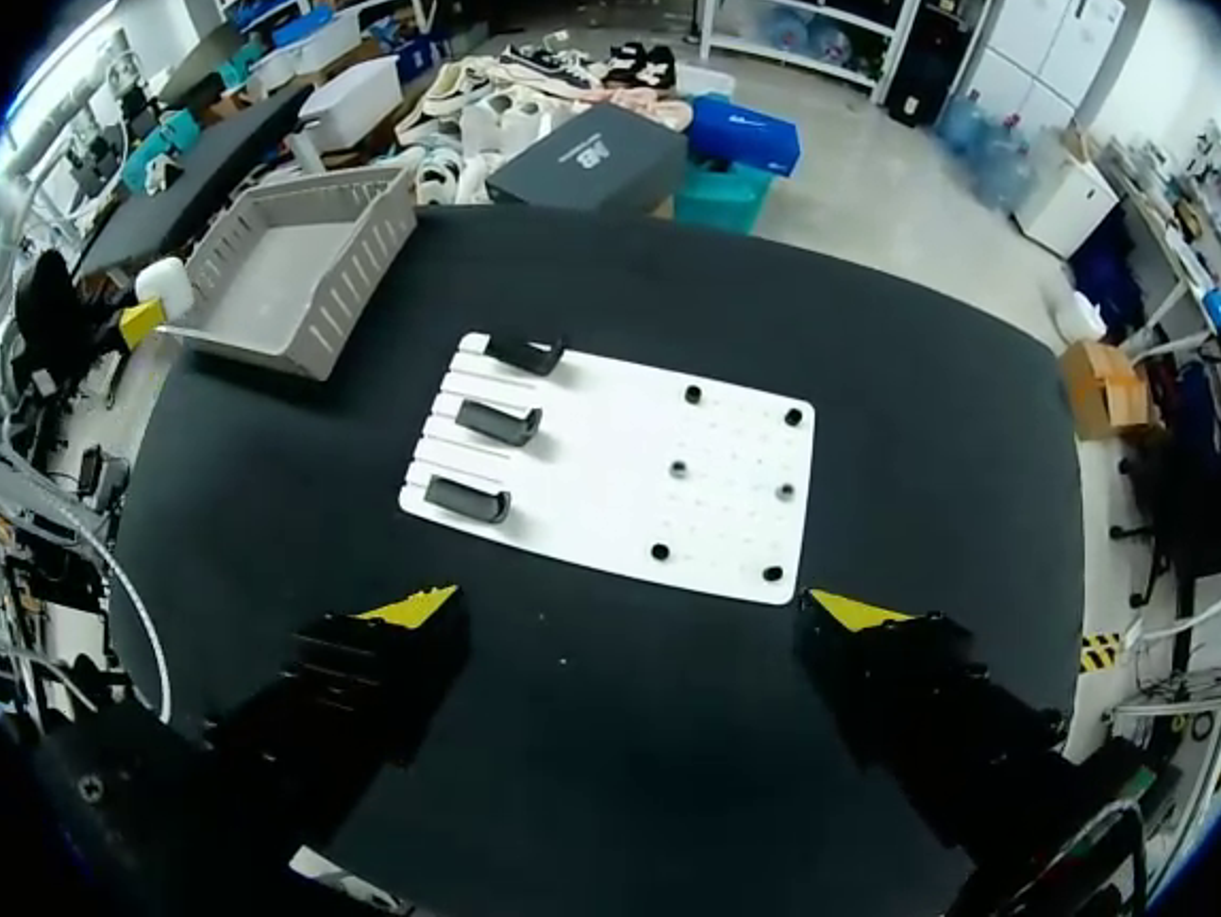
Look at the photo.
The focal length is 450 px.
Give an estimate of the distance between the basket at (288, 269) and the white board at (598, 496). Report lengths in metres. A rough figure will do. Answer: about 0.50 m
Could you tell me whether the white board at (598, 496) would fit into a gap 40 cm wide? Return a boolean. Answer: true
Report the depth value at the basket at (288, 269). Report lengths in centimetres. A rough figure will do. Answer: about 42 cm
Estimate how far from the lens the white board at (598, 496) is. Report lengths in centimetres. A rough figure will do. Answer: about 31 cm
